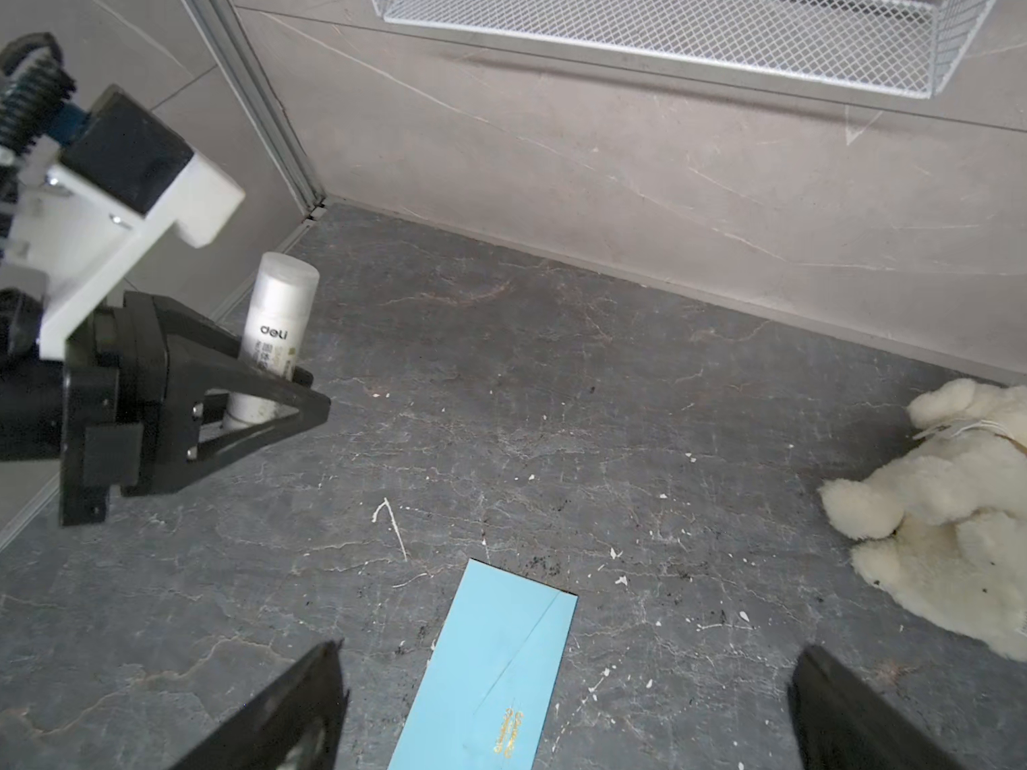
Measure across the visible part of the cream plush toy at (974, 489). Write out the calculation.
Physical size ≈ 20.9 cm
Opposite edges: (929, 621), (1011, 386)
Size in pixels = √((1011 − 929)² + (621 − 386)²) = 249 px
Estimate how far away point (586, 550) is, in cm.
44.1
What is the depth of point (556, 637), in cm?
40.2
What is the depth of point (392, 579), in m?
0.435
